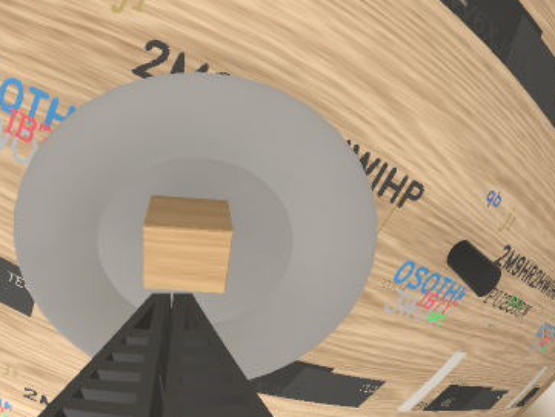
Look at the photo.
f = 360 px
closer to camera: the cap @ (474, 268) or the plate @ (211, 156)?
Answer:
Going with the plate.
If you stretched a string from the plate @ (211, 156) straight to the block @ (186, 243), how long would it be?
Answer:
approx 1.5 inches
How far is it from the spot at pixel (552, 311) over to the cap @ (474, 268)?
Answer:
Looks like 8.4 inches.
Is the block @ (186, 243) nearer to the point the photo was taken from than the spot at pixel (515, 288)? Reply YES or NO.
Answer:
YES
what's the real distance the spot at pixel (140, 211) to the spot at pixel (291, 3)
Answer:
Around 4.1 inches, point to point.
